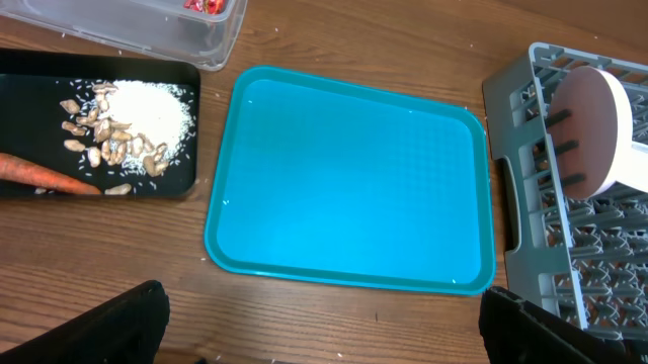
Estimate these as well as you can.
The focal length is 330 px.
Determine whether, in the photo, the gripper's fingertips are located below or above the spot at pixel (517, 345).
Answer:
above
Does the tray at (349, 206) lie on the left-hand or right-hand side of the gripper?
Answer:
right
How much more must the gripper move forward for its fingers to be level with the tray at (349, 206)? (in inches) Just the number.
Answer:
13.3
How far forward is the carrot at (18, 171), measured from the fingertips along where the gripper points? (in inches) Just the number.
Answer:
10.4
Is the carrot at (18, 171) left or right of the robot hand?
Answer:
left
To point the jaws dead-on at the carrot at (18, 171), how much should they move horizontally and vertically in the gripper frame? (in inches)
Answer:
left by 13.6, down by 3.0
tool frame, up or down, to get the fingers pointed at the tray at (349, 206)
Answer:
down
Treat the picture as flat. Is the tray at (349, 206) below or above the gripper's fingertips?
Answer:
above
